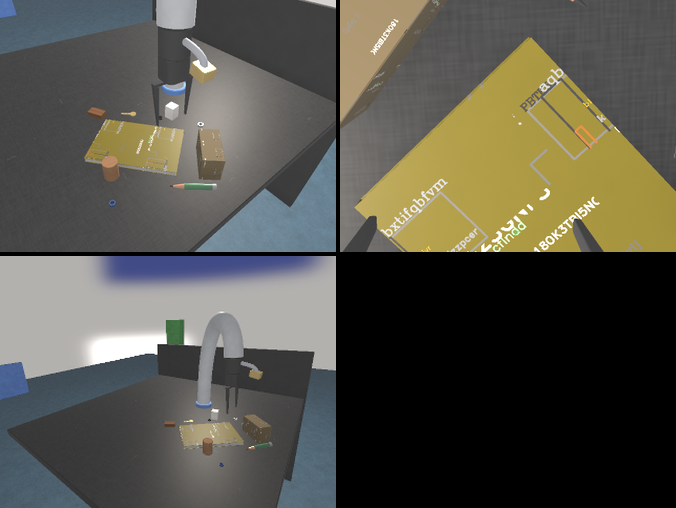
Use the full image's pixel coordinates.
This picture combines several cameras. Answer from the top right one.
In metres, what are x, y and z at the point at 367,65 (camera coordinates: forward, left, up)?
(0.188, 0.068, 0.029)

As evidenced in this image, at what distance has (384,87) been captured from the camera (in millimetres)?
259

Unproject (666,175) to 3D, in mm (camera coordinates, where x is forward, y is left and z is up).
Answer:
(289, -108, -33)

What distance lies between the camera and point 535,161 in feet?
0.872

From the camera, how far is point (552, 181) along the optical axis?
270mm

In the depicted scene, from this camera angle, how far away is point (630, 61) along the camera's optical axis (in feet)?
0.881

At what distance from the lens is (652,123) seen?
0.280 meters

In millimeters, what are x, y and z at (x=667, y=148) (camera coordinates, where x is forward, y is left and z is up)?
(285, -108, -15)

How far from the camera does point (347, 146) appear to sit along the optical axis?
0.875 feet

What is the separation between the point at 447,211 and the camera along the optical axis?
0.269 meters

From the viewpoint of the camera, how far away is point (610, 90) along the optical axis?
0.272 meters

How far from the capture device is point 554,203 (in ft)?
0.898
